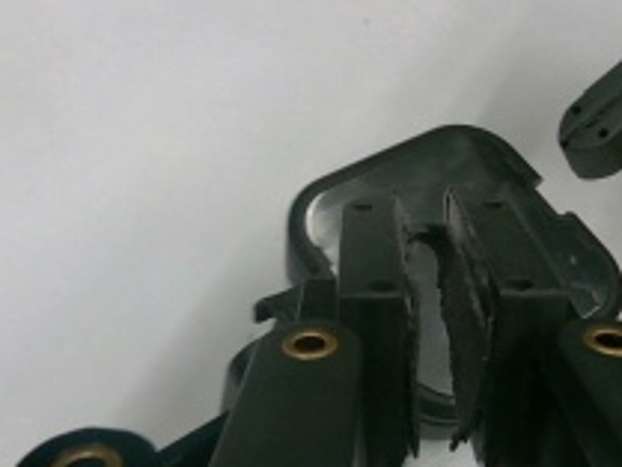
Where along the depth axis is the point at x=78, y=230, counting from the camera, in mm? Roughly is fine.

260 mm.

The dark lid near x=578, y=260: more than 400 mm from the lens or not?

No.

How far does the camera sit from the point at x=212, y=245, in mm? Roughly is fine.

261 mm.

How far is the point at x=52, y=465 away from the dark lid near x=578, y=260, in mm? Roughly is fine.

147 mm.

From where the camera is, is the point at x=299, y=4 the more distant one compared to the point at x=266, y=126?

Yes.

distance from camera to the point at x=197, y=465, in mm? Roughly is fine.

69 mm.

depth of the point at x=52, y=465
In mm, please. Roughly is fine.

62 mm.

